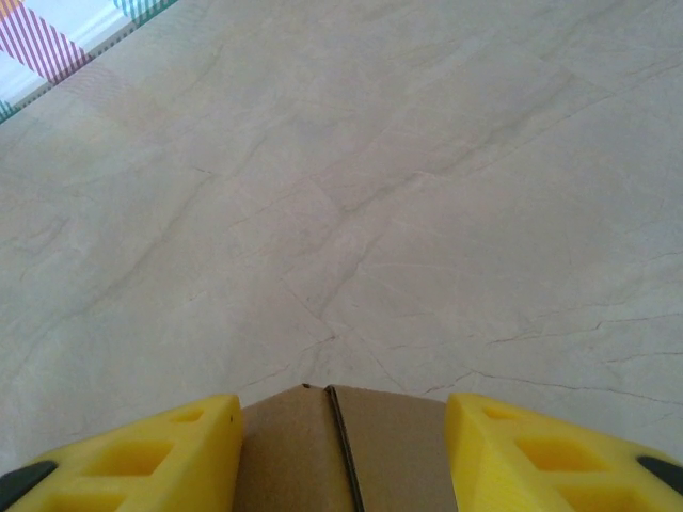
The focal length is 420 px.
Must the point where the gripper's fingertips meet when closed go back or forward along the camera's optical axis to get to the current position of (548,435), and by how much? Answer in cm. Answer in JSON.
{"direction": "back", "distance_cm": 2.2}

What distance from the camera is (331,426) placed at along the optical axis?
0.324 feet

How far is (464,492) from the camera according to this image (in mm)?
82

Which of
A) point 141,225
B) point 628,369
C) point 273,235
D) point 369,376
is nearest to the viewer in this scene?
point 628,369

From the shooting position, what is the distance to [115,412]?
32.0cm

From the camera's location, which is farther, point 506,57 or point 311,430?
point 506,57

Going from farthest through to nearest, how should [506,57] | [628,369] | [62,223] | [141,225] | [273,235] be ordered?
[62,223], [141,225], [273,235], [506,57], [628,369]

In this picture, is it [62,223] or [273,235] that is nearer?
[273,235]

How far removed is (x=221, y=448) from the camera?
0.080 metres

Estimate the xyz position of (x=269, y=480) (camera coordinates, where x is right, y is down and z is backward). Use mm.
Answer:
(-15, 49, -92)

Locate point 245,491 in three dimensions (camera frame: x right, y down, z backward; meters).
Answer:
(-0.020, 0.051, -0.092)

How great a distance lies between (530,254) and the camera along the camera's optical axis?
0.214 metres

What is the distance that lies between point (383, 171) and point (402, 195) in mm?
24

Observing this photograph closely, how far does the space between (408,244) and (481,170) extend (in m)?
0.060

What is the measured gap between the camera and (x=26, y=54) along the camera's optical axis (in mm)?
557

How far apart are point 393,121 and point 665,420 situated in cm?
21.6

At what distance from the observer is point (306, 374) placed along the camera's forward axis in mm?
252

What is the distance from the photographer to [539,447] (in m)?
0.071

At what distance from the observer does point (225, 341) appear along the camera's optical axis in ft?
0.951

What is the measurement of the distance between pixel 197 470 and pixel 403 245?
196 mm

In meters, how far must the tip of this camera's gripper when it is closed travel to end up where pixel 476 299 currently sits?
0.146

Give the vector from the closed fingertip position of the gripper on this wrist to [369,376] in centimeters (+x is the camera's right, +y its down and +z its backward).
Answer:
(1.7, 3.1, -14.1)

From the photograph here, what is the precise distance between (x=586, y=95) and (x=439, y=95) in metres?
0.084

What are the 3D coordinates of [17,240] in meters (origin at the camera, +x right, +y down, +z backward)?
(-0.371, -0.020, -0.483)

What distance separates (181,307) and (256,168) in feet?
0.403

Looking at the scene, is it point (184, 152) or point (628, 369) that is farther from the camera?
point (184, 152)

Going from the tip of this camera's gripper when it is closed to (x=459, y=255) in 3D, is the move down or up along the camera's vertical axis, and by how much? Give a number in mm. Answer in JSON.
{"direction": "up", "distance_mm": 36}
